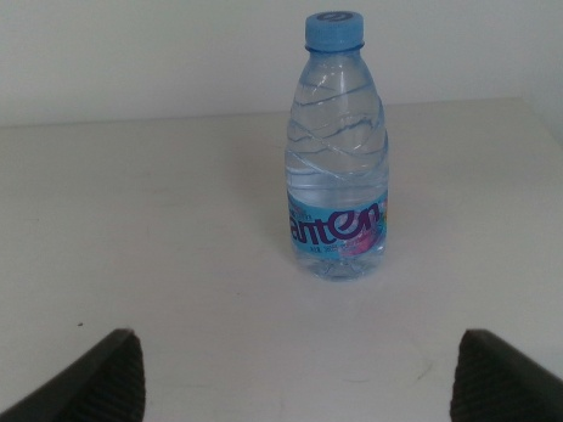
- camera to the blue cap at pixel (335, 28) distance pls
Measure in cm. Just the number.
= 28.2
- Need to align with the blue cap at pixel (335, 28): what's my horizontal and vertical correction? Measure in cm. Just the number. Use signs: + is right and up.
= 2.5, 6.4
- What direction, left or right, puts the gripper in line with the bottle at pixel (337, 135)?
= right
- How far past the fingertips, in the pointing direction, is the bottle at pixel (337, 135)? Measure in cm. Just the number.
= 20.5
